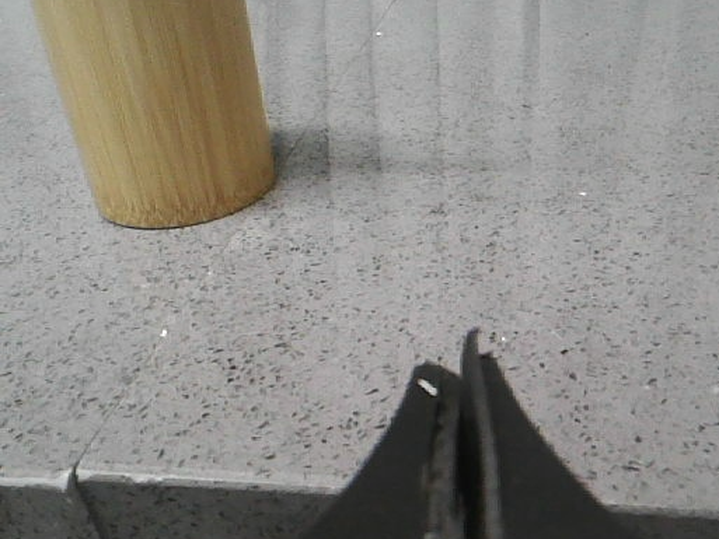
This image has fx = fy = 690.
Which side of the image is free of the bamboo holder @ x=147, y=53, right or left?
A) left B) right
B)
If the stone @ x=86, y=494 swapped spots with whatever lies at the centre of the frame, would the stone @ x=86, y=494 head right or left?
A) right B) left
A)
Does the stone @ x=86, y=494 lie within pixel columns width / 2 to width?
A) no B) yes
A)
